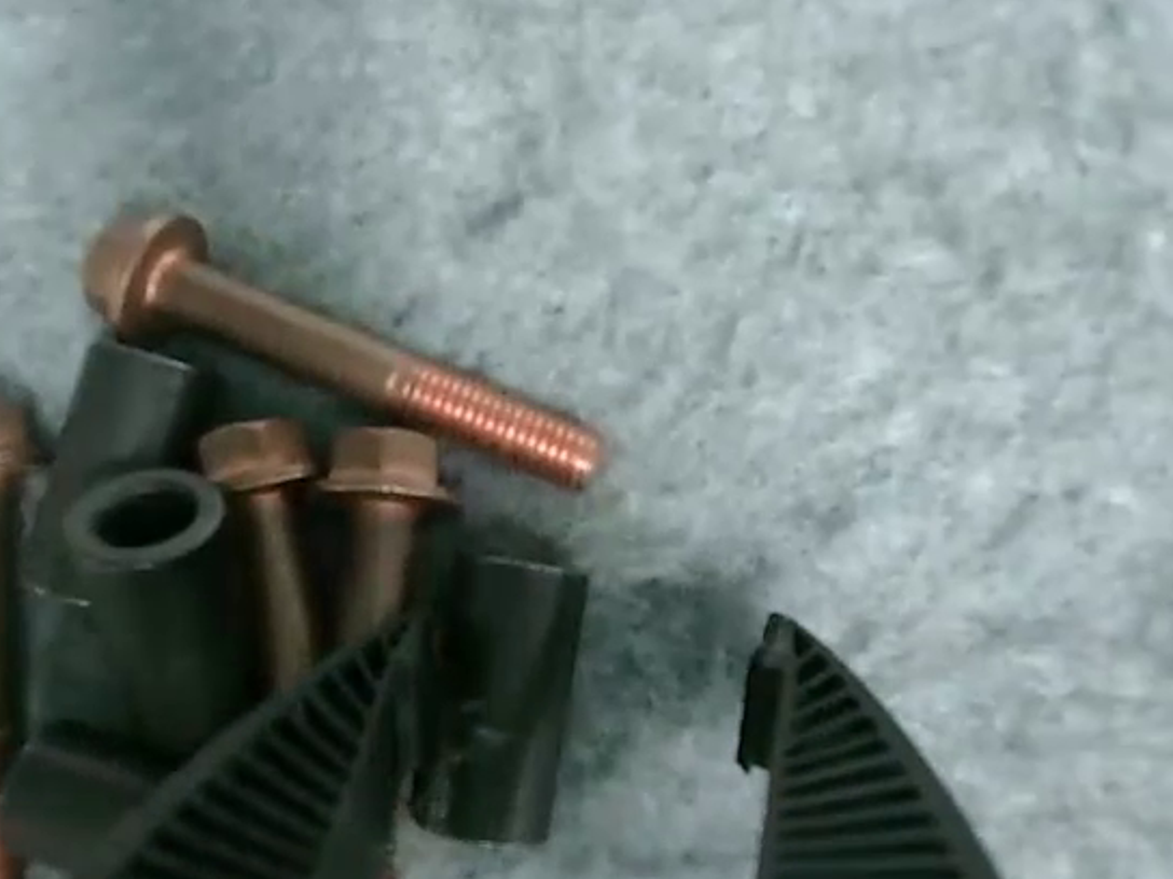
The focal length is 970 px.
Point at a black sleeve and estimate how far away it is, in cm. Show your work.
Position in the image: (512, 699)
Opposite edges: (476, 840), (518, 561)
Size in the image = sqrt((518 - 476)^2 + (840 - 561)^2) = 282 px
Real size: about 3.5 cm
Depth = focal length * real size / size in the image = 970 * 3.5 / 282 = 12.0 cm
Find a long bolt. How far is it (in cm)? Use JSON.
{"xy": [335, 365], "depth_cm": 12.8}
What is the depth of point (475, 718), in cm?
12.0
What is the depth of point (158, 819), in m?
0.09
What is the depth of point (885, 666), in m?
0.12
